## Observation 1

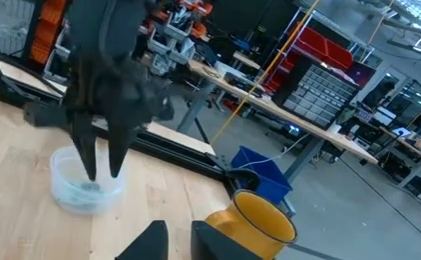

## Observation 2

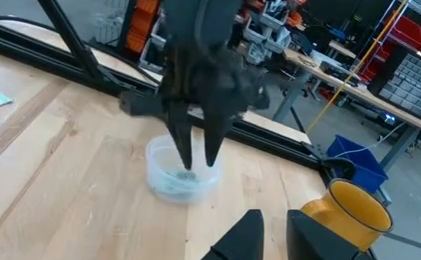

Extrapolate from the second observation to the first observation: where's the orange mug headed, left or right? Left
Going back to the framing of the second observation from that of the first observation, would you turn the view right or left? Left
